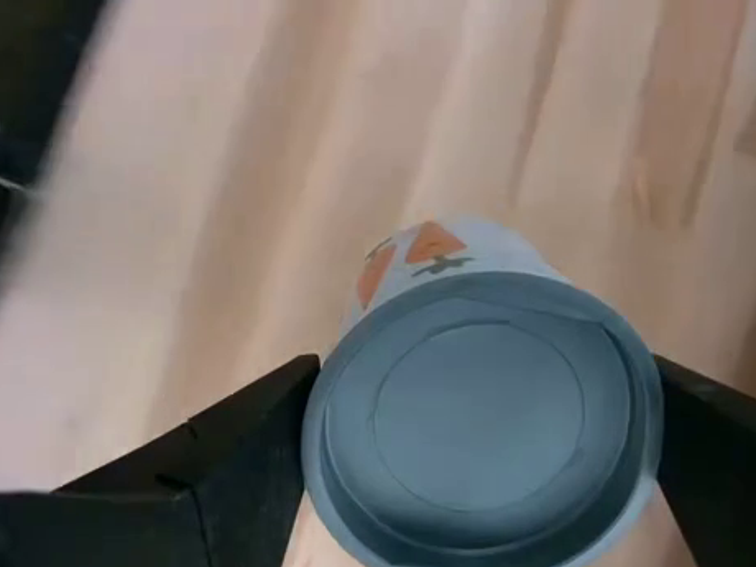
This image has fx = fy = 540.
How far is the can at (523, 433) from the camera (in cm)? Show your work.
Physical size ≈ 5.9 cm
Opposite edges: (329, 357), (653, 485)
Apparent size = √((653 - 329)² + (485 - 357)²) = 348 px
Distance = focal length × physical size / apparent size = 540 × 5.9 / 348 = 9.2 cm
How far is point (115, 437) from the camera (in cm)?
20.4
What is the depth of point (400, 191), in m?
0.23
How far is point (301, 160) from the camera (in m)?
0.22
